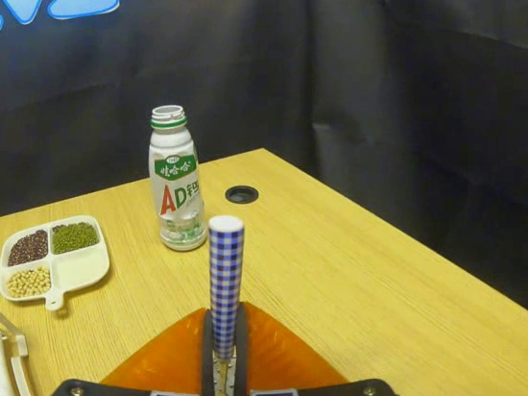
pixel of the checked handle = (227, 272)
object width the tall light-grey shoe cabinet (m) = Not in this picture
